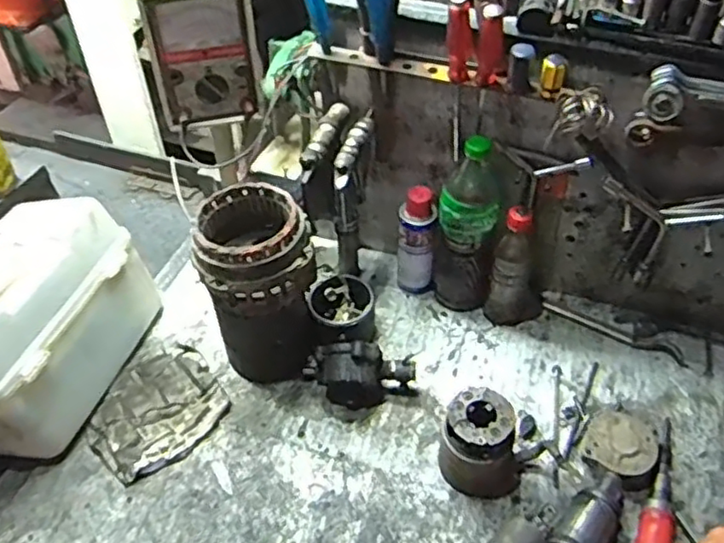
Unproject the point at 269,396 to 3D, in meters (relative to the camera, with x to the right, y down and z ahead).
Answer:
(-0.117, 0.159, 0.858)

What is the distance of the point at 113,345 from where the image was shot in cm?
86.7

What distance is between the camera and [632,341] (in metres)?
0.892

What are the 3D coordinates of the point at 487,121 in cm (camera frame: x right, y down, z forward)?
(15.3, -18.3, 78.9)

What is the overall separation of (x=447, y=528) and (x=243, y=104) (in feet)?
1.856

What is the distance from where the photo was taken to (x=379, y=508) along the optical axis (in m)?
0.752

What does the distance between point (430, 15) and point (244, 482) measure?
57.0 centimetres

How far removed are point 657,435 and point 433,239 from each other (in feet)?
1.191

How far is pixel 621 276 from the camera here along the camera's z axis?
33.84 inches

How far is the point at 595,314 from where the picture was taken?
932mm

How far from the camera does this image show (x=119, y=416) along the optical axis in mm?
828

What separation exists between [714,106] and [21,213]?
83.2 centimetres

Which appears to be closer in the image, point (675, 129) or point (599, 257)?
point (675, 129)

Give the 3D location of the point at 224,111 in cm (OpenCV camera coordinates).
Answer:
(-17.5, -20.5, 84.9)

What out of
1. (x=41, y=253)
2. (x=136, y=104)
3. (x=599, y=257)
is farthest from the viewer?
(x=136, y=104)

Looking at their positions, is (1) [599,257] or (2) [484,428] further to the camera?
(1) [599,257]

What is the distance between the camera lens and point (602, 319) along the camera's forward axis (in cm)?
92.4

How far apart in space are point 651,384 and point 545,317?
165 mm

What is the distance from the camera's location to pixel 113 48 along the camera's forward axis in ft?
3.940

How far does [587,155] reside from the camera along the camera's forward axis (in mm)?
750

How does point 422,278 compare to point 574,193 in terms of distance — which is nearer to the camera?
point 574,193

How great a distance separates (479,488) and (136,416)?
1.371 ft

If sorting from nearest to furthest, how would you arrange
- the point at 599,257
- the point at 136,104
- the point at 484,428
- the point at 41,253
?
the point at 484,428 < the point at 41,253 < the point at 599,257 < the point at 136,104
